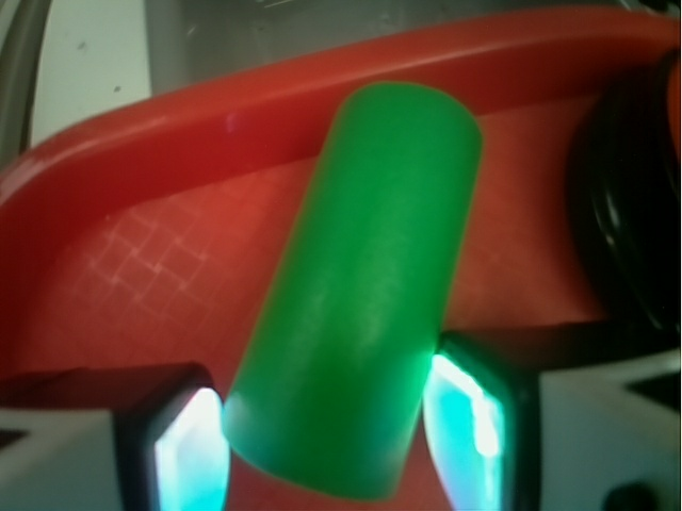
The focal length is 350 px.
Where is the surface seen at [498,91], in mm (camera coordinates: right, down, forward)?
(40, -39, 77)

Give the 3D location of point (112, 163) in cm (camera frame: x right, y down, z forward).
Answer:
(-4.7, -2.2, 7.6)

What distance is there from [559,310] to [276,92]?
0.08 m

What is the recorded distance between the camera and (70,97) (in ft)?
0.38

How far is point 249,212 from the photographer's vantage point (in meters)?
0.08

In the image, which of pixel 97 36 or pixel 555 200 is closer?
pixel 555 200

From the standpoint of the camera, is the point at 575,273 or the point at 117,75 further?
the point at 117,75

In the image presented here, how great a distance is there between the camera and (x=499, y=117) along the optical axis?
0.08 meters

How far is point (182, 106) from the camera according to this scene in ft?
0.24

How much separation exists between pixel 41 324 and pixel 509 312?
0.11 meters

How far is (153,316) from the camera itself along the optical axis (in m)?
0.08

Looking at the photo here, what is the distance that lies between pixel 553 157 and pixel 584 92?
19 mm

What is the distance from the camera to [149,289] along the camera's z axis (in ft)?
0.26

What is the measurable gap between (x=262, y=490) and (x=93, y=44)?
158mm

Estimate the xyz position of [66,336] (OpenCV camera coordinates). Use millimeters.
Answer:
(-60, 18, 78)

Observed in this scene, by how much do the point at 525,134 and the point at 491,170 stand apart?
1.3cm

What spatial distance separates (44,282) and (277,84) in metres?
0.07

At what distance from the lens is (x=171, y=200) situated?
0.277ft

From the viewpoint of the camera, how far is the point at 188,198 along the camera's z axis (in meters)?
0.08

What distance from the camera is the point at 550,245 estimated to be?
0.08 m

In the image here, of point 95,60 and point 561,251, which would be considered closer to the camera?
point 561,251
